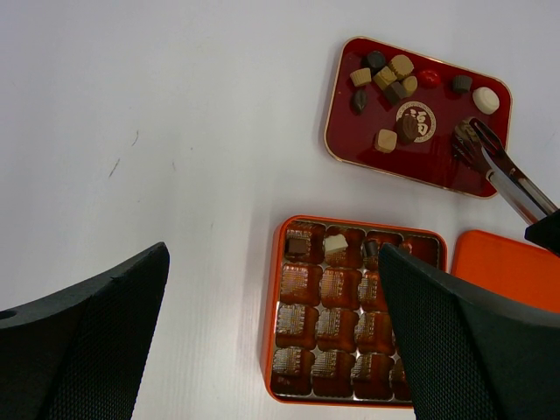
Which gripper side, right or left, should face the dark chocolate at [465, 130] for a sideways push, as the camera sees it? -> Right
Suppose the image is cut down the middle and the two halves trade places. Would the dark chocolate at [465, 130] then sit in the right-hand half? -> No
